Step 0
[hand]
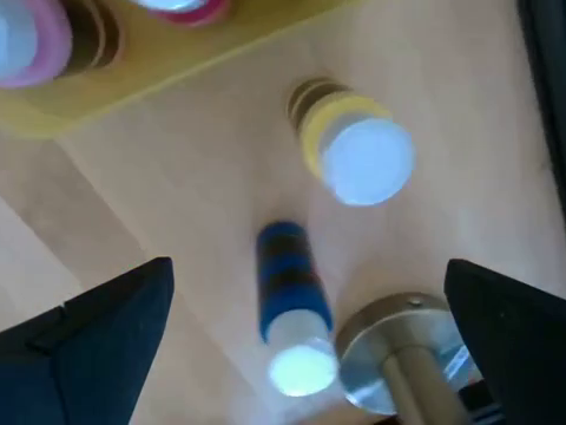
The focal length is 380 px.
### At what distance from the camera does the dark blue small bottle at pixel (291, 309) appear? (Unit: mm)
163 mm

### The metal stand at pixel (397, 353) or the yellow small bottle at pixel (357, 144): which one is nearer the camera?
The yellow small bottle

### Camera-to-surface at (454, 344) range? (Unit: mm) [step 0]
260 mm

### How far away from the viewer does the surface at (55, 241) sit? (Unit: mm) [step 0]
226 mm

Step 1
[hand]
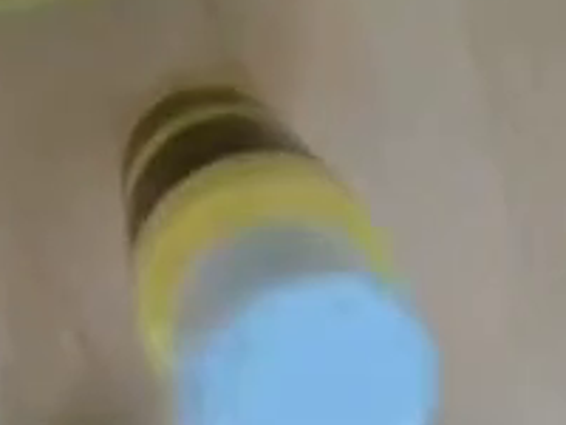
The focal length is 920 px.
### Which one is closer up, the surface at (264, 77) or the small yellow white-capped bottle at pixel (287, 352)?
The small yellow white-capped bottle at pixel (287, 352)

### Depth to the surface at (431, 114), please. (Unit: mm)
193 mm

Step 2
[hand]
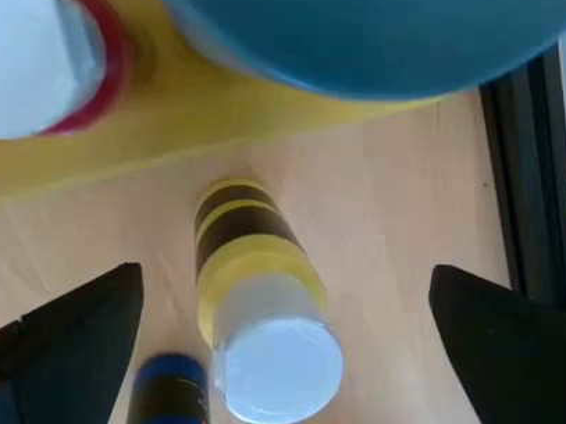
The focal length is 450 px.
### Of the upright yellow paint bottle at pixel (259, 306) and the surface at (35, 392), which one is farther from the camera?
The upright yellow paint bottle at pixel (259, 306)

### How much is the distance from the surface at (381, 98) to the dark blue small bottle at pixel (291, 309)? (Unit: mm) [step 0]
121 mm

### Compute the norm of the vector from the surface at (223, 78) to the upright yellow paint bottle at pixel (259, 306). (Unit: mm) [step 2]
99 mm

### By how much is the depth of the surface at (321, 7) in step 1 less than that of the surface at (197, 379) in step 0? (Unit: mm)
99 mm

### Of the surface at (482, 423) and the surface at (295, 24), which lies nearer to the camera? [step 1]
The surface at (295, 24)

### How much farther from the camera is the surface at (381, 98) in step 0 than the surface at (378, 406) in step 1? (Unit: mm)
109 mm

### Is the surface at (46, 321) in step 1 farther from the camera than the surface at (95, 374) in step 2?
Yes

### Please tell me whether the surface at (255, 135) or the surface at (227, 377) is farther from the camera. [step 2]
The surface at (255, 135)

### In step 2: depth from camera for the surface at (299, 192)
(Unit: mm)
186 mm

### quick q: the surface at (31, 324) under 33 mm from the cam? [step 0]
No

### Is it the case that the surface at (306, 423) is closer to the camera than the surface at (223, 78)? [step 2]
No

